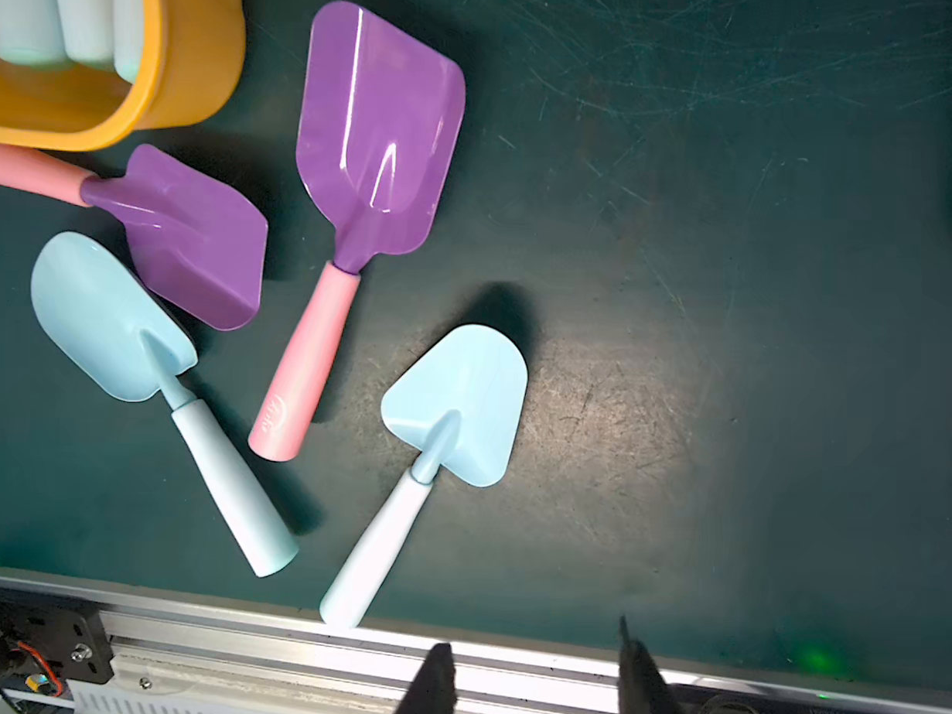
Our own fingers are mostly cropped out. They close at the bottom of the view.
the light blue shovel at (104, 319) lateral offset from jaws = Left: 23.0 centimetres
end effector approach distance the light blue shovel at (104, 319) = 20.3 centimetres
